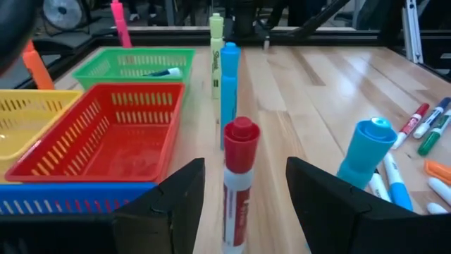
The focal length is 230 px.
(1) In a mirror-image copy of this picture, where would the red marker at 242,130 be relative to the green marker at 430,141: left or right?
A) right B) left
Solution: A
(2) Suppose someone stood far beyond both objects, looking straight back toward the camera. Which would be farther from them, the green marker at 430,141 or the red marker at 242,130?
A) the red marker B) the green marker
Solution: A
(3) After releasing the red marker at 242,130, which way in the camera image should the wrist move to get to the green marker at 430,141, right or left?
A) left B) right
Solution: B
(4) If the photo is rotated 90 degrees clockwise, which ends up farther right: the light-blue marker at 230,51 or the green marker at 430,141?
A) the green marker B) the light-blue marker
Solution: B
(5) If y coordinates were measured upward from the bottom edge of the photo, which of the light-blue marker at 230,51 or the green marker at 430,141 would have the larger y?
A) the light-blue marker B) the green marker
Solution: A
